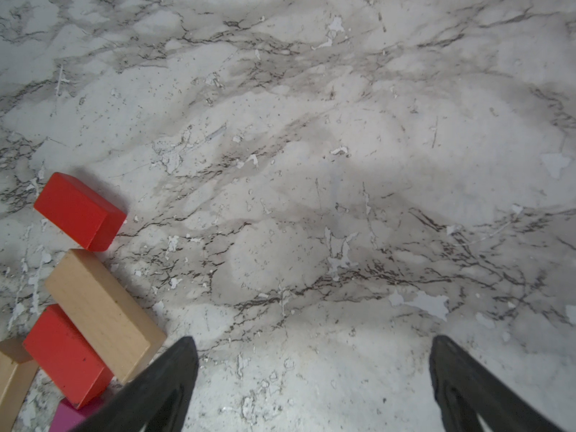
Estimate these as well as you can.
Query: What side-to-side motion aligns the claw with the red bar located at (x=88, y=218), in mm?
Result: left 155 mm
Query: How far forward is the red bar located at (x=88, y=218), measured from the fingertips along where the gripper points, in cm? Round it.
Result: around 9 cm
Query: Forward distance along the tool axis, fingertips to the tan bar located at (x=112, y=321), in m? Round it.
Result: around 0.05 m
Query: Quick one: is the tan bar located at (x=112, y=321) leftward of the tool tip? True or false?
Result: true
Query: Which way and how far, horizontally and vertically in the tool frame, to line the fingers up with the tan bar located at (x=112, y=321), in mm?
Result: left 126 mm; down 39 mm
